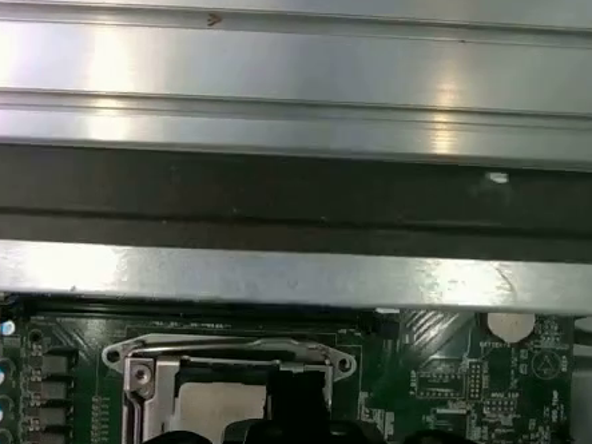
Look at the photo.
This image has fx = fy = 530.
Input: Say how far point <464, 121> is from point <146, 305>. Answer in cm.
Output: Best guess: 16.8 cm.
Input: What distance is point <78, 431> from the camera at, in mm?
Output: 214 mm or so.
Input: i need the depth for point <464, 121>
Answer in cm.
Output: Roughly 25.5 cm from the viewpoint.
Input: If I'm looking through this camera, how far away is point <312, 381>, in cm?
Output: It's roughly 14.7 cm from the lens.
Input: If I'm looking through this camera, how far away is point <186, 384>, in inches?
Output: The depth is 8.2 in.
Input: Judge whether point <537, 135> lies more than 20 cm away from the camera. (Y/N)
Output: Y
